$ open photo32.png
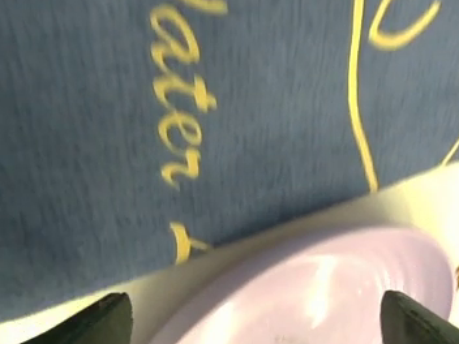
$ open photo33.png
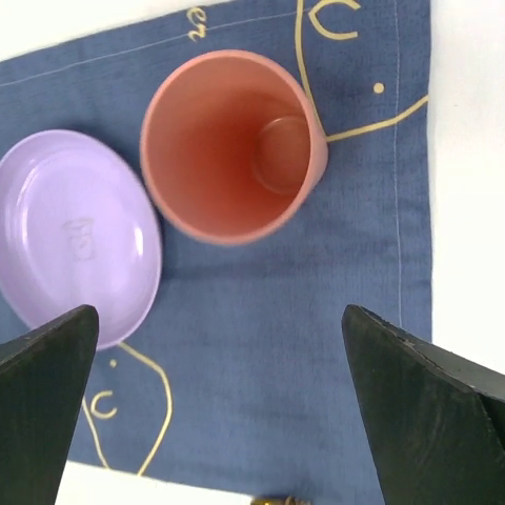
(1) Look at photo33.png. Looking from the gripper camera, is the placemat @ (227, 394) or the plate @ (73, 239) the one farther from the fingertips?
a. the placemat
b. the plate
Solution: b
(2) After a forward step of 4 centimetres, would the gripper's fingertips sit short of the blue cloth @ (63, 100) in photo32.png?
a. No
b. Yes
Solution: a
